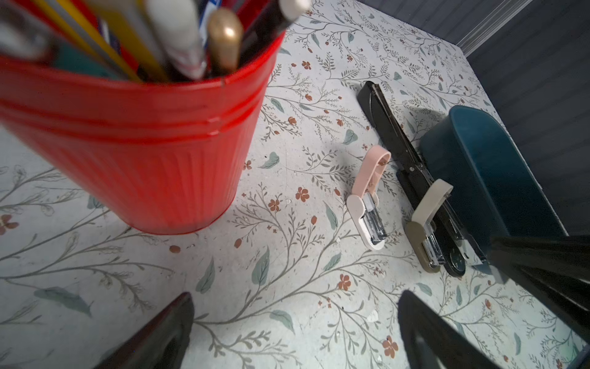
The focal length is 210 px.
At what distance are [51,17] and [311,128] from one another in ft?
0.776

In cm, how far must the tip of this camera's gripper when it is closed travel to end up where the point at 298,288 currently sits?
10.9

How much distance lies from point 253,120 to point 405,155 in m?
0.274

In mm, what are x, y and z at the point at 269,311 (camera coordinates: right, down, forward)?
(-22, 102, 178)

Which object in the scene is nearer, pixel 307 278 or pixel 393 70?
pixel 307 278

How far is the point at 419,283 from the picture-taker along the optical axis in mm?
254

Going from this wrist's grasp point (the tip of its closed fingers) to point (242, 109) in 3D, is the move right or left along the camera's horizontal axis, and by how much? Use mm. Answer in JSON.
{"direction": "left", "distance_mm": 17}

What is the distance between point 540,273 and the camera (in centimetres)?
16.6

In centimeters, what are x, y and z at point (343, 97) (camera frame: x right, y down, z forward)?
(7.6, -12.8, 32.6)

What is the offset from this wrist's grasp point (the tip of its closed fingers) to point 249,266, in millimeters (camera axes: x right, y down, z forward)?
(-40, 18, 91)

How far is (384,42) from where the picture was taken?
453mm

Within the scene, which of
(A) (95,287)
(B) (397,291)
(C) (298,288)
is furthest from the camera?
(B) (397,291)

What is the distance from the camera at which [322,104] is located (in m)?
0.302

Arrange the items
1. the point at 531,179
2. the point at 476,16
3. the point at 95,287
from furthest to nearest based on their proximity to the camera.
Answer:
the point at 476,16, the point at 531,179, the point at 95,287

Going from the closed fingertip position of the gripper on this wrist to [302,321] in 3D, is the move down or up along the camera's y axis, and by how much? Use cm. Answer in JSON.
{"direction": "down", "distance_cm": 6.4}

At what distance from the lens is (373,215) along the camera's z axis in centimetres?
23.9

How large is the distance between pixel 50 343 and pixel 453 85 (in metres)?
0.743

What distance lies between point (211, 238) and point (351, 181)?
177 millimetres

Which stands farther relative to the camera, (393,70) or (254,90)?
(393,70)

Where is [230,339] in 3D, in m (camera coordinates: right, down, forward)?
(-0.051, 0.112, 0.161)

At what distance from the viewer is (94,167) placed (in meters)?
0.067

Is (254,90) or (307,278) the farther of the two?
(307,278)

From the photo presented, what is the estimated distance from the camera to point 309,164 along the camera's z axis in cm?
25.3

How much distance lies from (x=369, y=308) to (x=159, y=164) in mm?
229

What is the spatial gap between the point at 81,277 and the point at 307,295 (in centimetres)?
17.0

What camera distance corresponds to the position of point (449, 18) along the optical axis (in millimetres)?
604

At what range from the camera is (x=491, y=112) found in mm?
560
